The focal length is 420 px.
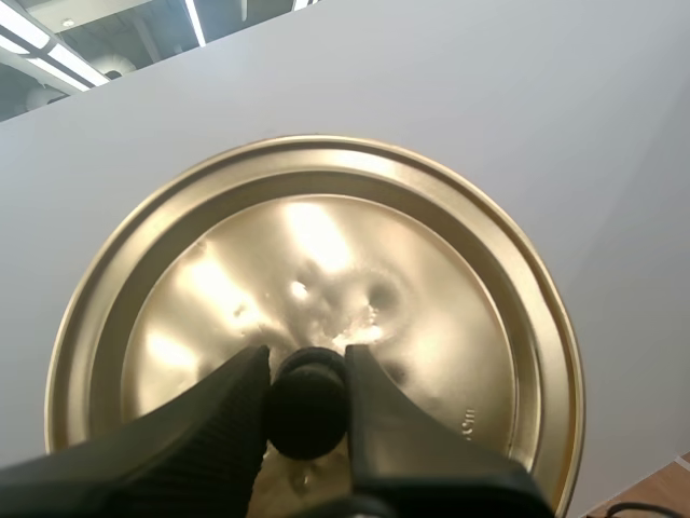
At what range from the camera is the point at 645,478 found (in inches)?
25.65

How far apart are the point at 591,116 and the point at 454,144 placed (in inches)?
7.43

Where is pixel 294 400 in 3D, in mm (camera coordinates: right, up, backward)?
(-15, -38, -112)

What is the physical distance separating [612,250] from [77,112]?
64.8cm

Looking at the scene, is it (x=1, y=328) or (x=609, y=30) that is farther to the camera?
(x=609, y=30)

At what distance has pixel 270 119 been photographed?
0.436 metres

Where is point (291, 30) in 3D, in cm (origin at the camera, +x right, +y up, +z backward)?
(-6.2, 23.2, -42.4)

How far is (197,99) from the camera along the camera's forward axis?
1.368 feet

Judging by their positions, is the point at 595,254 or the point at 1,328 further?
the point at 595,254

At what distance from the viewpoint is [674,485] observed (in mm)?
627

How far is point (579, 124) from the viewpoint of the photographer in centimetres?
51.8

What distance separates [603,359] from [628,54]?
40.3cm

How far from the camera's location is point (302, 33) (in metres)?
0.427

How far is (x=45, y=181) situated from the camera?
0.400m

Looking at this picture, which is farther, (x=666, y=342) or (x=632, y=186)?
(x=666, y=342)

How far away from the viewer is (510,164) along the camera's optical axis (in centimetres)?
50.7

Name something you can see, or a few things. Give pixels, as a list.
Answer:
- lid (314, 247)

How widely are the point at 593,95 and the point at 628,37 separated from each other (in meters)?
0.081
